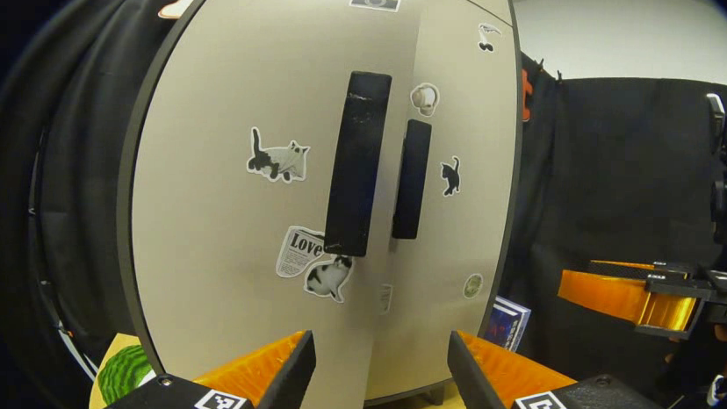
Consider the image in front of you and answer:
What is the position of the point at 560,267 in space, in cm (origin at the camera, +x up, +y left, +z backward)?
(-25.1, -70.2, -80.4)

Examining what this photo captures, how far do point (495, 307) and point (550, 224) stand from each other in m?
0.615

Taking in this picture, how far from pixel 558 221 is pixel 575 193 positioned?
13.6 cm

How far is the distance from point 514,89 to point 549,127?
0.693 metres

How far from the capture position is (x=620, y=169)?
755 mm

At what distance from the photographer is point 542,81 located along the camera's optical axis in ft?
2.786

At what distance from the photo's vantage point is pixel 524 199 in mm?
844

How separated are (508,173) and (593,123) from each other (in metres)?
0.815

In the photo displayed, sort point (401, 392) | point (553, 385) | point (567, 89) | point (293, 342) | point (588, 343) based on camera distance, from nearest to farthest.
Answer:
point (553, 385) → point (293, 342) → point (401, 392) → point (588, 343) → point (567, 89)

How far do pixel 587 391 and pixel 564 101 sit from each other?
1236 millimetres

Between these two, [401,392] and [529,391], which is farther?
[401,392]

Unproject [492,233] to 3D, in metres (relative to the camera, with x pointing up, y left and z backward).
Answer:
(-0.048, -0.189, -0.381)

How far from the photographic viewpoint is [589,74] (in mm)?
792

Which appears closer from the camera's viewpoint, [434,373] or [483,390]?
[483,390]

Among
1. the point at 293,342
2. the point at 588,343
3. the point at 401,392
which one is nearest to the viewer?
the point at 293,342

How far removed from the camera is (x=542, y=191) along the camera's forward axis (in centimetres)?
88.8

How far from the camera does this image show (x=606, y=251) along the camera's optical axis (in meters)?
0.775

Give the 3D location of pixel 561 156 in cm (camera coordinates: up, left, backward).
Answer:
(22.1, -75.6, -87.5)

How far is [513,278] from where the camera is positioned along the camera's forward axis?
0.898 m

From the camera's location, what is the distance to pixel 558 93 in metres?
0.880

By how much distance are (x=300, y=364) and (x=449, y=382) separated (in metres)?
0.434

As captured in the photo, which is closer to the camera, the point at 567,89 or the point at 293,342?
the point at 293,342

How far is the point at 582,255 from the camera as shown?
0.780 metres
